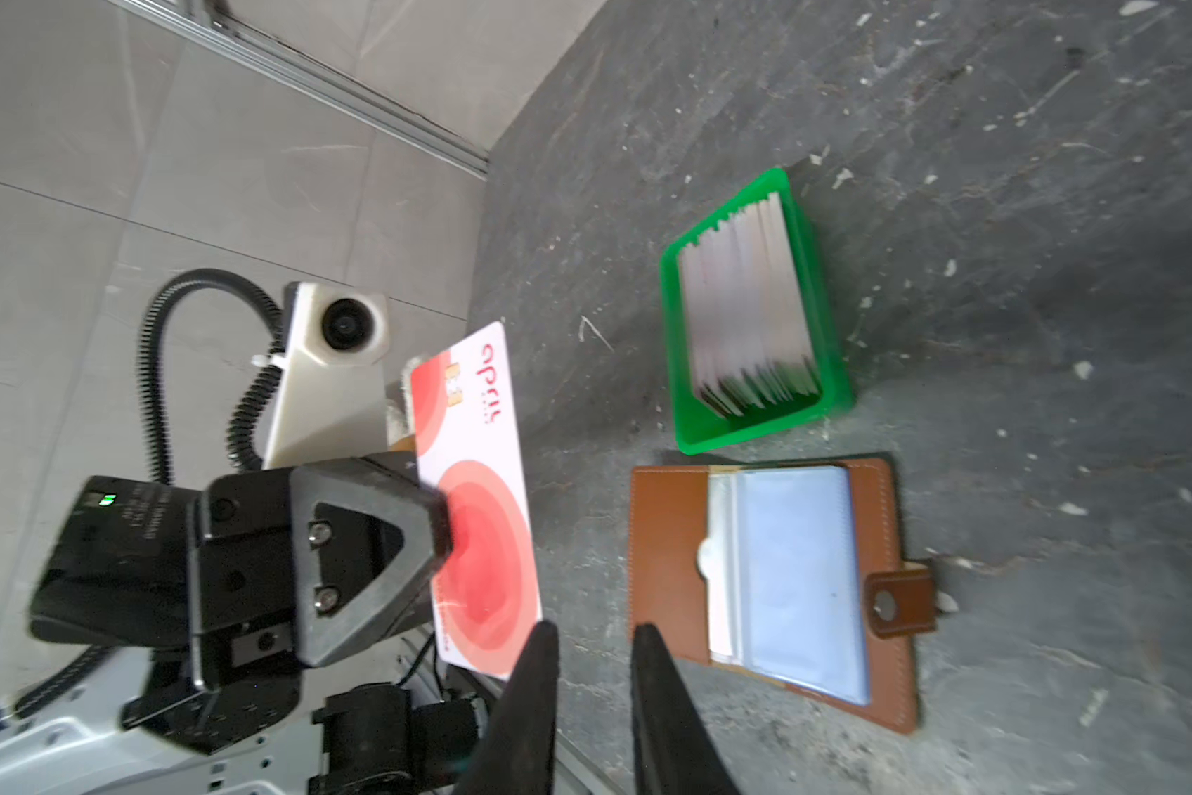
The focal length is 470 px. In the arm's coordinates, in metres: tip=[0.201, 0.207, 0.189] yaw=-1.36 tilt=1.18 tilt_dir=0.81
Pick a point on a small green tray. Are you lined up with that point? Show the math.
Small green tray: pixel (705, 430)
Going straight down, the gripper lands at: (916, 616)
Offset right in the picture ~ -0.089 m
Offset up in the picture ~ 0.090 m
Picture right, in the arm's axes = (cos(yaw), sin(yaw)) = (cos(-1.36), sin(-1.36)) = (0.209, -0.978)
Picture up, in the arm's axes = (-sin(yaw), cos(yaw)) = (0.978, 0.209)
Move = offset right * picture right + offset up * picture up = -0.089 * (0.209, -0.978) + 0.090 * (0.978, 0.209) = (0.069, 0.106) m
Target = tip + move = (0.201, 0.207) + (0.069, 0.106) = (0.270, 0.313) m
Length of the move = sqrt(0.069**2 + 0.106**2) = 0.126 m
Lined up (within 0.02 m)? 0.126 >= 0.02, so no
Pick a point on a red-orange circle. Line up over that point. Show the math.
Red-orange circle: pixel (486, 579)
Going straight down, the gripper lands at: (916, 616)
Offset right in the picture ~ -0.041 m
Offset up in the picture ~ 0.012 m
Picture right, in the arm's axes = (cos(yaw), sin(yaw)) = (cos(-1.36), sin(-1.36)) = (0.209, -0.978)
Picture up, in the arm's axes = (-sin(yaw), cos(yaw)) = (0.978, 0.209)
Move = offset right * picture right + offset up * picture up = -0.041 * (0.209, -0.978) + 0.012 * (0.978, 0.209) = (0.003, 0.043) m
Target = tip + move = (0.201, 0.207) + (0.003, 0.043) = (0.204, 0.250) m
Length of the move = sqrt(0.003**2 + 0.043**2) = 0.043 m
Lined up already (within 0.02 m)? 0.043 >= 0.02, so no
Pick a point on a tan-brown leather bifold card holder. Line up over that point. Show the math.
Tan-brown leather bifold card holder: pixel (668, 498)
Going straight down, the gripper lands at: (916, 616)
Offset right in the picture ~ -0.135 m
Offset up in the picture ~ 0.061 m
Picture right, in the arm's axes = (cos(yaw), sin(yaw)) = (cos(-1.36), sin(-1.36)) = (0.209, -0.978)
Picture up, in the arm's axes = (-sin(yaw), cos(yaw)) = (0.978, 0.209)
Move = offset right * picture right + offset up * picture up = -0.135 * (0.209, -0.978) + 0.061 * (0.978, 0.209) = (0.031, 0.145) m
Target = tip + move = (0.201, 0.207) + (0.031, 0.145) = (0.232, 0.352) m
Length of the move = sqrt(0.031**2 + 0.145**2) = 0.148 m
Lined up already (within 0.02 m)? 0.148 >= 0.02, so no
